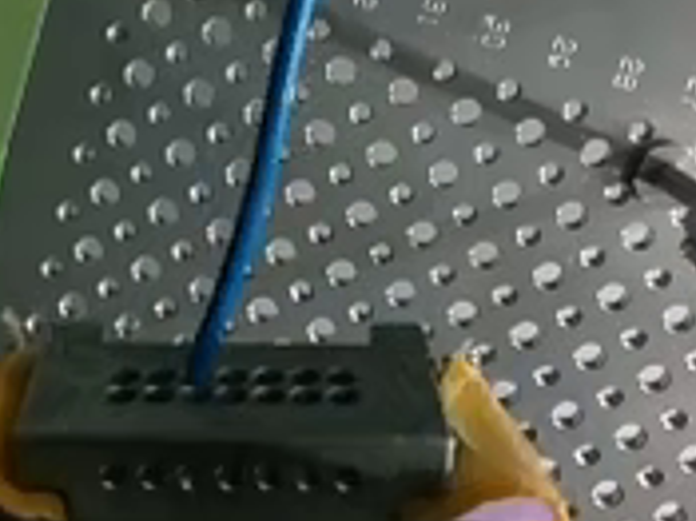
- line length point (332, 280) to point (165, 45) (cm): 9.1
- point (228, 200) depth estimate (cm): 37.8
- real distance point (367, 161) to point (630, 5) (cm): 8.8
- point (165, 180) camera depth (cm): 37.7
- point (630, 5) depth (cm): 36.1
